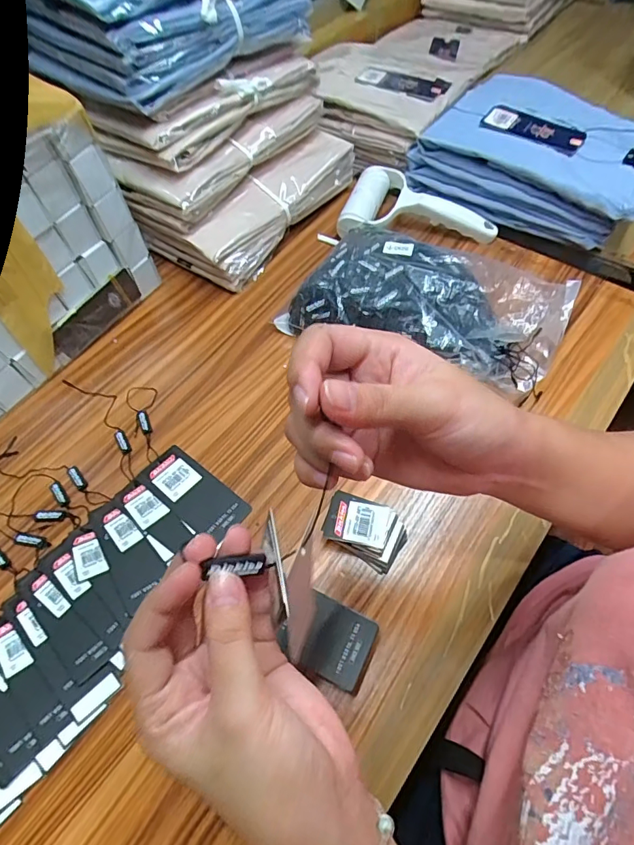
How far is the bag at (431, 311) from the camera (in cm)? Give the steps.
Edge pixels: (312, 273), (559, 345)
True size: about 27.3 cm
Size in pixels = sqrt((559 - 312)^2 + (345 - 273)^2) = 257 px
Focal length: about 460 px
Depth = focal length * true size / size in pixels = 460 * 27.3 / 257 = 48.9 cm
